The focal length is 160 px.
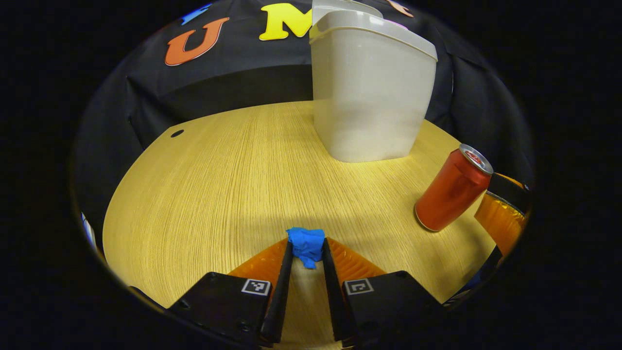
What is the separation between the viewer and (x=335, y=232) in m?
0.16

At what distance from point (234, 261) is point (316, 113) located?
30.8cm

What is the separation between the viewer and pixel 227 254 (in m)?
0.13

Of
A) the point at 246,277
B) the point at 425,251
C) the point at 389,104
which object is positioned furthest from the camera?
the point at 389,104

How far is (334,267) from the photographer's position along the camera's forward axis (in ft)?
0.30

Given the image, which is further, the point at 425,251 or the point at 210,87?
the point at 210,87

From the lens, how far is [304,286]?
0.360 feet

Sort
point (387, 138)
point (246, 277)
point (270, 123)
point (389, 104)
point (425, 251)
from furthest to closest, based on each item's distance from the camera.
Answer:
point (270, 123)
point (387, 138)
point (389, 104)
point (425, 251)
point (246, 277)

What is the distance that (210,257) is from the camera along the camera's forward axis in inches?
4.83

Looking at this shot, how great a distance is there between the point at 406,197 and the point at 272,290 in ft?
0.68

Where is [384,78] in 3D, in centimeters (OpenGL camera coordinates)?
(9.4, 14.3, -14.1)

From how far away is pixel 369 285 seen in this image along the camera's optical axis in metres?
0.06

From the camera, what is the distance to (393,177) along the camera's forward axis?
22.1 centimetres

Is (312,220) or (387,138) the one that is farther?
(387,138)

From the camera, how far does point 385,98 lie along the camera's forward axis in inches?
6.48

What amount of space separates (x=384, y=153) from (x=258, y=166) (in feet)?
0.69

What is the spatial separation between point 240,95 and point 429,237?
2.173 feet

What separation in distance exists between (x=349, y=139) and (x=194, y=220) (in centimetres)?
25.0

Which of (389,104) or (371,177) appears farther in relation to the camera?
(371,177)

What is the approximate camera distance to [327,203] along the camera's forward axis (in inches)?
7.33

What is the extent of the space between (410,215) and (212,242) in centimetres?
24.6

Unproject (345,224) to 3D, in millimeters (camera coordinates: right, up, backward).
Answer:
(39, -59, -164)

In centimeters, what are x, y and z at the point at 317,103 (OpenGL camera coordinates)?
(1.4, 15.9, -26.2)
